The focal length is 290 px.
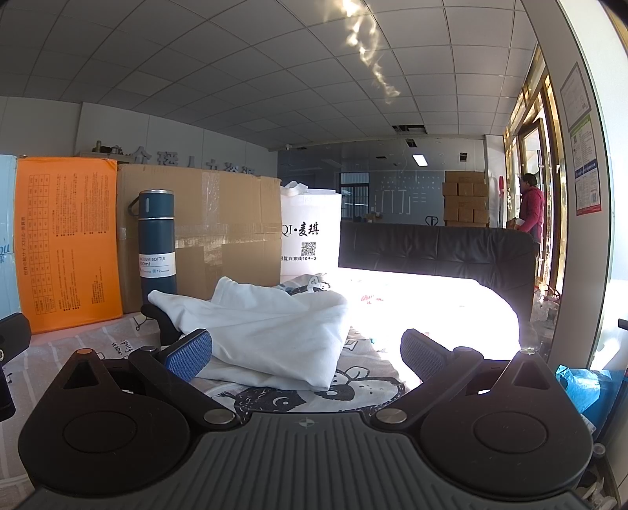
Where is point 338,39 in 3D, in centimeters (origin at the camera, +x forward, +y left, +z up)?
(214.5, -33.2, 206.5)

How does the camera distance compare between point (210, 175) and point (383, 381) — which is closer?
point (383, 381)

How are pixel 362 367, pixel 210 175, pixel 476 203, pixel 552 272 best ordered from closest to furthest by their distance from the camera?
pixel 362 367
pixel 210 175
pixel 552 272
pixel 476 203

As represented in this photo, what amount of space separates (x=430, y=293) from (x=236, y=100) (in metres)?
4.016

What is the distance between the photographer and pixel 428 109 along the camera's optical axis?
139.40 inches

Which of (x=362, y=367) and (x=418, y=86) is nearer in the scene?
(x=362, y=367)

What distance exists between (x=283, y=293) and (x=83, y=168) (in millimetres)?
403

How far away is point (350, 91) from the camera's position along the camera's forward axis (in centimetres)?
329.1

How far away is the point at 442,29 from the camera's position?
170.4 cm

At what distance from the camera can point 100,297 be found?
416 millimetres

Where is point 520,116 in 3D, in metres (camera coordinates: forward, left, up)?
(2.693, -2.834, 1.895)

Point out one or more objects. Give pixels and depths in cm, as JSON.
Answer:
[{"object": "white bag", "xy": [309, 235], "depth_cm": 86.6}, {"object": "cartoon-dog-print cloth", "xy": [353, 376], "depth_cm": 28.3}, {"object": "crumpled white garment", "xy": [271, 334], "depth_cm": 31.7}, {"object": "black sofa", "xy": [436, 251], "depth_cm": 164.4}, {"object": "blue vacuum bottle", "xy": [156, 243], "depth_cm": 43.6}, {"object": "brown cardboard box", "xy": [220, 227], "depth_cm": 61.1}]

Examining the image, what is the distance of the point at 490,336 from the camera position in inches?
13.51

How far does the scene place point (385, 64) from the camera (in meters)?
2.541

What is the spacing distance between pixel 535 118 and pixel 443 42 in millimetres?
1518

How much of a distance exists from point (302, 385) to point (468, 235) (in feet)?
5.373

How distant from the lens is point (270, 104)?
3788mm

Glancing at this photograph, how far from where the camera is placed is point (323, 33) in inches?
80.90
